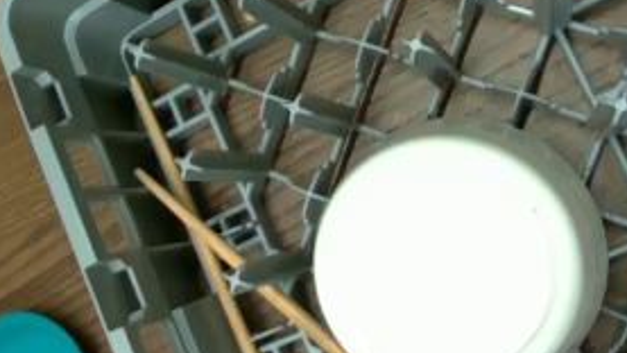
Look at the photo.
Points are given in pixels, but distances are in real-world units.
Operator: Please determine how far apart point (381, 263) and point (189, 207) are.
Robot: Measured point to point, point (381, 263) and point (189, 207) are 133 millimeters apart.
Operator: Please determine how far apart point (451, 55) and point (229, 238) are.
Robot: Measured point to point, point (451, 55) and point (229, 238) are 146 millimeters apart.
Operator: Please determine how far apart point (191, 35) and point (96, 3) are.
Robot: Measured point to point, point (191, 35) and point (96, 3) are 52 millimeters apart.
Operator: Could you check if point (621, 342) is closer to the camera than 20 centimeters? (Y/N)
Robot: N
